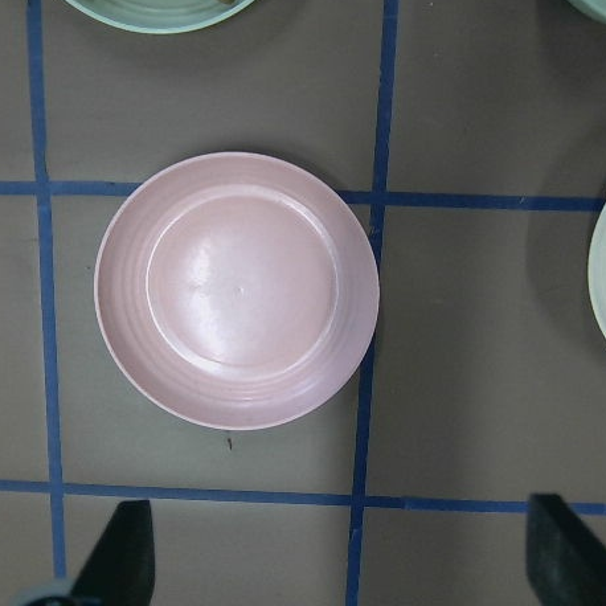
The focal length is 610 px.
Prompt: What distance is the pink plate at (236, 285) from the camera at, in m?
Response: 0.457

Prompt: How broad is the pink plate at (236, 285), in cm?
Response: 20.3

